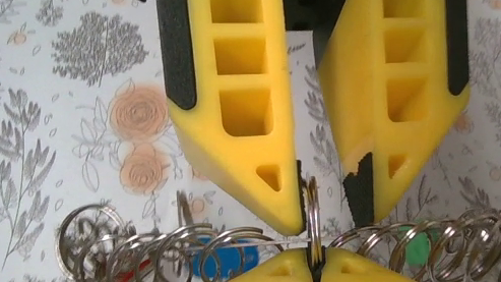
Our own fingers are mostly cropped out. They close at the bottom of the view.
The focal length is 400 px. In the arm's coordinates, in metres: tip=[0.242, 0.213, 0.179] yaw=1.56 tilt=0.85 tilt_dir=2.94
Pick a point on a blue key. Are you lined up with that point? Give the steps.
Blue key: at (229, 262)
Spot straight below the gripper: (255, 278)
Error right in the image ≈ -0.017 m
Error up in the image ≈ 0.009 m
Image right, in the arm's axes = (cos(yaw), sin(yaw)) = (cos(1.56), sin(1.56)) = (0.011, 1.000)
Image up, in the arm's axes = (-sin(yaw), cos(yaw)) = (-1.000, 0.011)
Move = error right × image right + error up × image up = -0.017 × (0.011, 1.000) + 0.009 × (-1.000, 0.011) = (-0.009, -0.017) m
Goal = tip + move = (0.242, 0.213) + (-0.009, -0.017) = (0.233, 0.196) m
Distance to move = √((-0.009)² + (-0.017)²) = 0.019 m
Lined up (within 0.02 m)? 0.019 < 0.02, so yes
